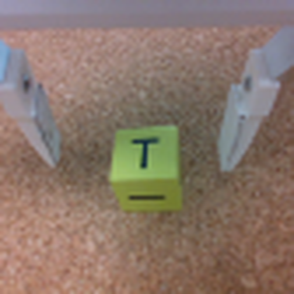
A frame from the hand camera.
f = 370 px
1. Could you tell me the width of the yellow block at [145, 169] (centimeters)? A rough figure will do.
I'd say 3 cm.
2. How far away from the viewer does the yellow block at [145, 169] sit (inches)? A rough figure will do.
I'd say 7 in.
